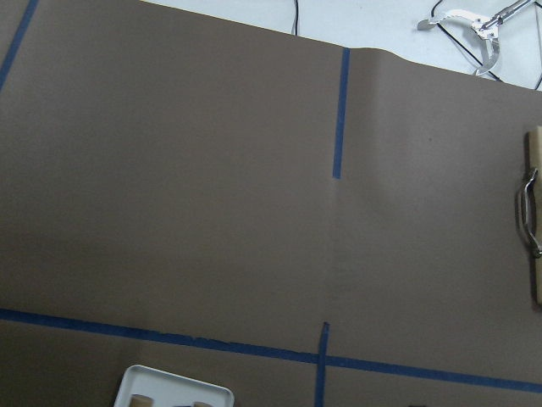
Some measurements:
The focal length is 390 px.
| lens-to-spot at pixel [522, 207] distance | 498 millimetres. |
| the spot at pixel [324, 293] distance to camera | 429 millimetres. |
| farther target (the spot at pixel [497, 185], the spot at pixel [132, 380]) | The spot at pixel [497, 185]. |
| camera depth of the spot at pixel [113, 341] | 385 millimetres. |
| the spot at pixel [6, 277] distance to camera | 388 millimetres. |
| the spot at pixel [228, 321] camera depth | 406 millimetres. |
